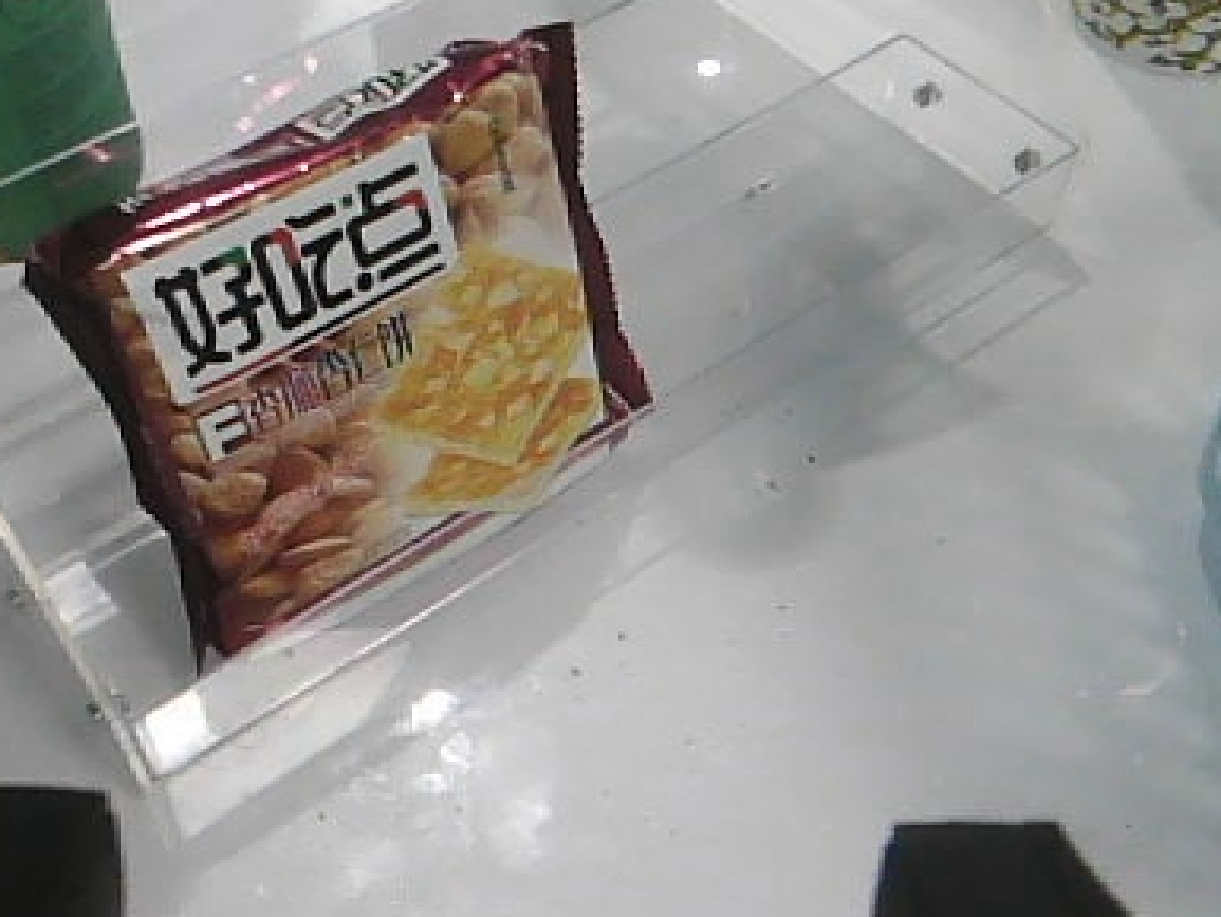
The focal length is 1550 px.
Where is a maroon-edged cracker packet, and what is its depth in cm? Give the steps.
Pixel: (350, 344)
Opposite edges: (127, 451), (594, 229)
Size in pixels = √((594 - 127)² + (451 - 229)²) = 517 px
Physical size ≈ 13.6 cm
Depth = focal length × physical size / size in pixels = 1550 × 13.6 / 517 = 40.8 cm
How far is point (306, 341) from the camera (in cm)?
36.7
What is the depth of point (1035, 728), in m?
0.408
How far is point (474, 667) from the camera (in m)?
0.421
